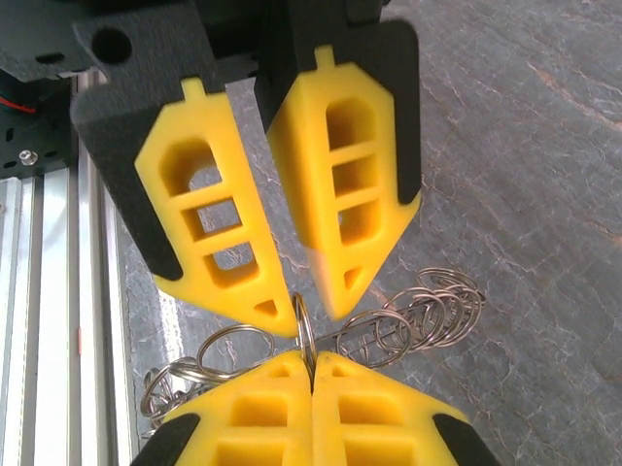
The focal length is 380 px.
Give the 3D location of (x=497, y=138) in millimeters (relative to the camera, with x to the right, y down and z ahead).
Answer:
(153, -77, 318)

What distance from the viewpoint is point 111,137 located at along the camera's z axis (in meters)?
0.067

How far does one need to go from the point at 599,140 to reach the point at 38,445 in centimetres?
46.5

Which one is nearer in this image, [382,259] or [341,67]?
[341,67]

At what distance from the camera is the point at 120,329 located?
266mm

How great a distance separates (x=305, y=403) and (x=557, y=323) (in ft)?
0.811

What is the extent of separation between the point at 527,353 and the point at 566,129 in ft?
0.643

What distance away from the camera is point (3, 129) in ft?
1.111

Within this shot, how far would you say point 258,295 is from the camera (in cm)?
8.8

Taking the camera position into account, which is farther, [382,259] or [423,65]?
[423,65]

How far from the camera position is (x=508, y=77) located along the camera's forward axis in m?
0.346

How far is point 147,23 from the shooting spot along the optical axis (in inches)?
2.52

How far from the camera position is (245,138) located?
1.092ft

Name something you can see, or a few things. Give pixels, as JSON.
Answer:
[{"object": "keyring", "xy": [304, 335]}]

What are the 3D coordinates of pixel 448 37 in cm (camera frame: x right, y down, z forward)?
(13.2, -19.1, 37.4)

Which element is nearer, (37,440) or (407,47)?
(407,47)

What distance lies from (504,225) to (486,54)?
183 millimetres

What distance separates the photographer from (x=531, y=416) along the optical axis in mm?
228
